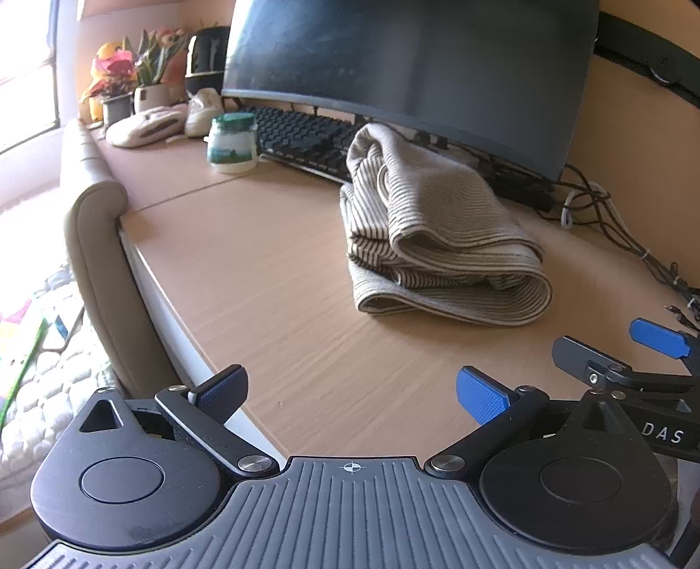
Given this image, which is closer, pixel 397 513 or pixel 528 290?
pixel 397 513

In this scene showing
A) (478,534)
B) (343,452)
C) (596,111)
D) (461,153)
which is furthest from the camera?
(461,153)

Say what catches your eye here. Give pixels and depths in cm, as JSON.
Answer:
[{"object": "green-lidded jar", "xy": [231, 142], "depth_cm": 37.3}, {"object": "curved monitor", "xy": [416, 66], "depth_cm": 34.9}, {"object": "beige striped garment", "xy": [442, 232], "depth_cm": 20.3}, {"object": "wooden desk", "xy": [271, 272], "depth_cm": 26.7}]

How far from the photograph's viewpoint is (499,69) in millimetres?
286

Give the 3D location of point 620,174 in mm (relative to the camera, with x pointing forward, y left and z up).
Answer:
(358, -419, 180)

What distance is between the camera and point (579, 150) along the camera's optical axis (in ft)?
1.291

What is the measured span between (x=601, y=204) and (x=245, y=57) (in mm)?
712

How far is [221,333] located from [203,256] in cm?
9.9

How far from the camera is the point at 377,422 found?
0.570 ft

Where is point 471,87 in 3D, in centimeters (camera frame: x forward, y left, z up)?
(31.8, -14.3, 24.1)

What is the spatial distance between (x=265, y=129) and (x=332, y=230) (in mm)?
295

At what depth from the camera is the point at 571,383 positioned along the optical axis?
0.201m

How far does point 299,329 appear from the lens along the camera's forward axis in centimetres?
22.2

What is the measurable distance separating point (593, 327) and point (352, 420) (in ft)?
0.805

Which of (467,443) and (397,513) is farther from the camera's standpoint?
(467,443)

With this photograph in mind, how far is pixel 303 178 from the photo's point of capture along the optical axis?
17.00 inches

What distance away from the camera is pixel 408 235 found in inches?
7.49

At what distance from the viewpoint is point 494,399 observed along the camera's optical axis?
0.326ft
